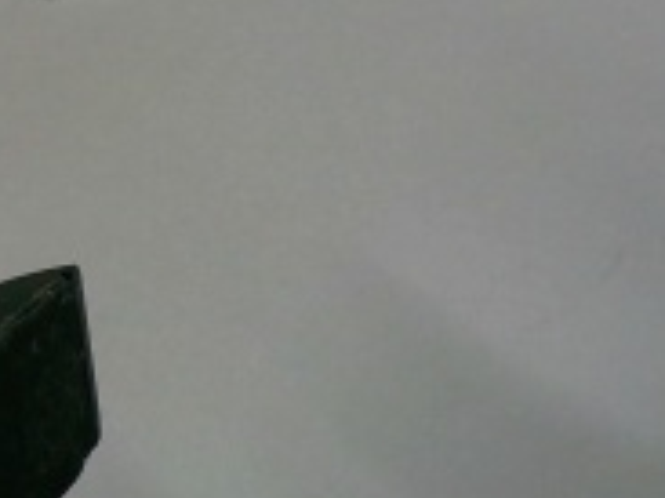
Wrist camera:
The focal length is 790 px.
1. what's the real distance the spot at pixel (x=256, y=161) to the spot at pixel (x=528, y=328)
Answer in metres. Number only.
0.078
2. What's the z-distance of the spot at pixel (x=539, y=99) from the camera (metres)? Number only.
0.173
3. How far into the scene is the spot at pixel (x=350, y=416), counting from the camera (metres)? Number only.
0.143
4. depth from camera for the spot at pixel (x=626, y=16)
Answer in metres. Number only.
0.180
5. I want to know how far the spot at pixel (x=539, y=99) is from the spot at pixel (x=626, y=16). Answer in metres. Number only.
0.032
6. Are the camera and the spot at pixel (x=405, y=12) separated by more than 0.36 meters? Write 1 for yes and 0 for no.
0
